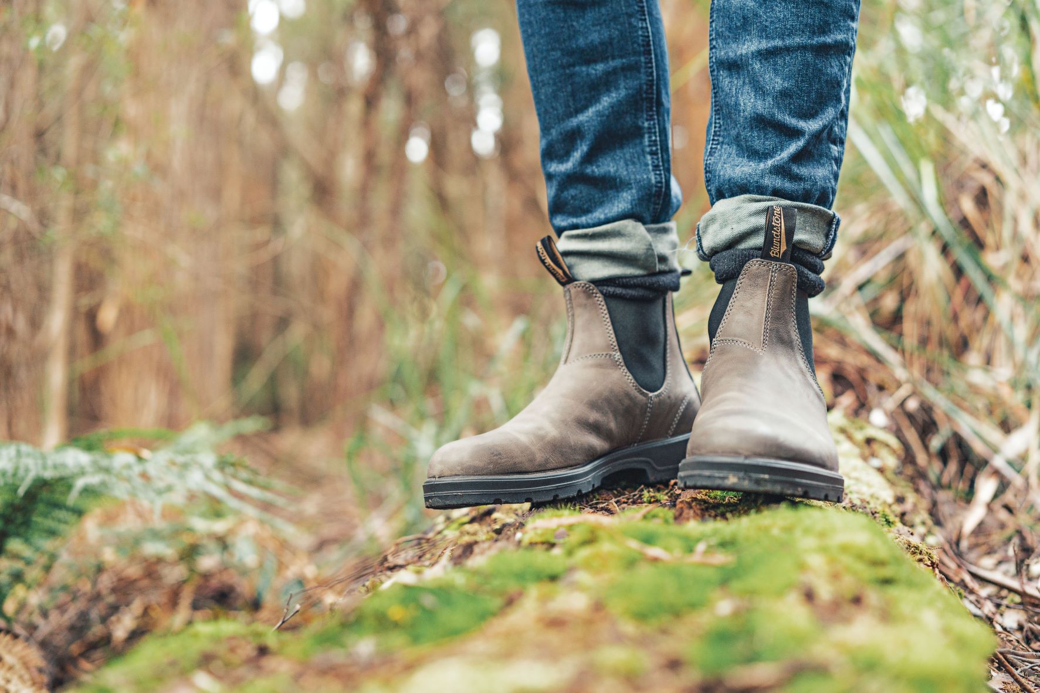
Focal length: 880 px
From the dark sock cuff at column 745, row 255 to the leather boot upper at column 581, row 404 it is 164 millimeters.
